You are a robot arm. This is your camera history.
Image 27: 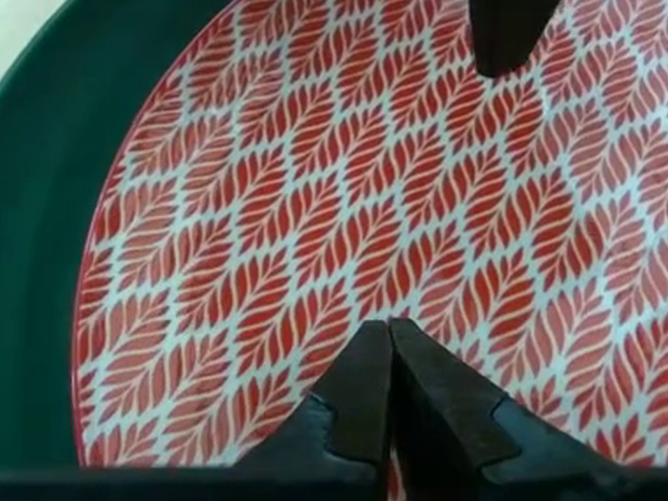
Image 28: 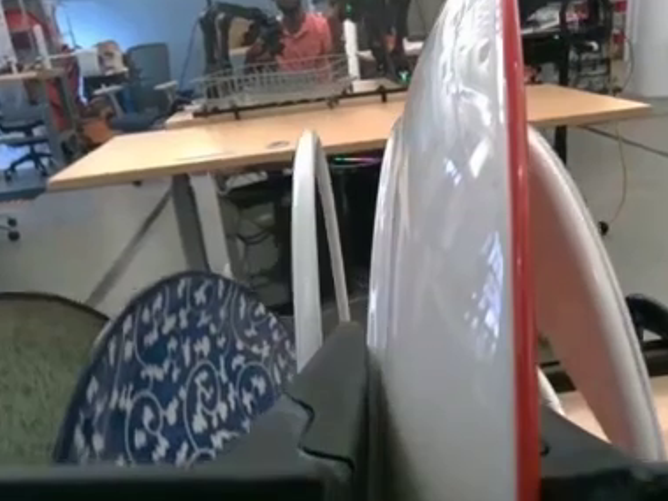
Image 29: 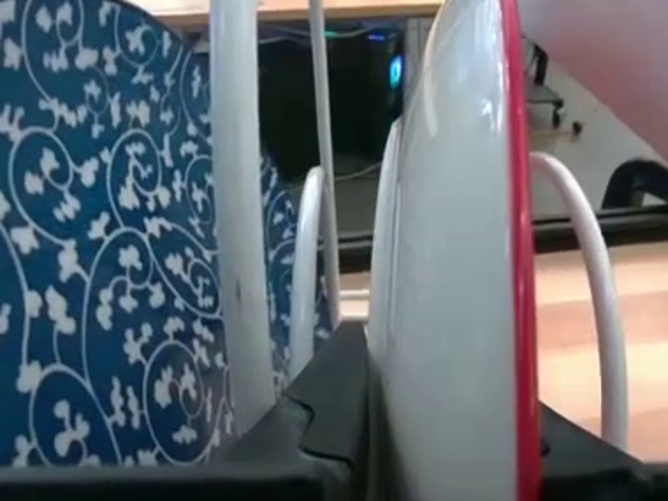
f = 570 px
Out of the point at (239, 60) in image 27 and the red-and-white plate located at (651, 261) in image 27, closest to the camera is the red-and-white plate located at (651, 261) in image 27.
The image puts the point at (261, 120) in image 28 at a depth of 221.2 centimeters.
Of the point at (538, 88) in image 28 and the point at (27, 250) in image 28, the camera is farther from the point at (27, 250) in image 28.
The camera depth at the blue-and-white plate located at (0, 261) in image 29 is 10.7 centimeters.
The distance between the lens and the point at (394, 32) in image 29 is 232.7 centimeters.
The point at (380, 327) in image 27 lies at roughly 10.2 centimeters from the camera.
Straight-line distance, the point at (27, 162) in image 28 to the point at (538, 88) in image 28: 453.8 centimeters.
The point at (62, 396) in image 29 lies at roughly 11.4 centimeters from the camera.
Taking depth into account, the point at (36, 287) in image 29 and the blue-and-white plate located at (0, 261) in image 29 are 1.0 centimeters apart.
